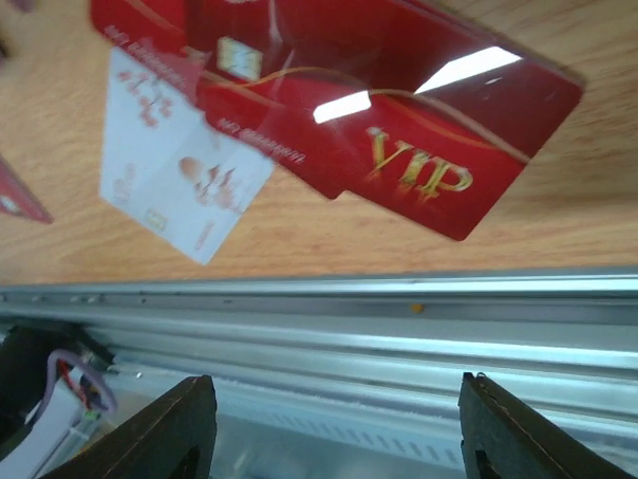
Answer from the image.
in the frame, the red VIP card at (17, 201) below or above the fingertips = above
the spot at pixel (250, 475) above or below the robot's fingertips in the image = below
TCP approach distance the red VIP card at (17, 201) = 14 centimetres
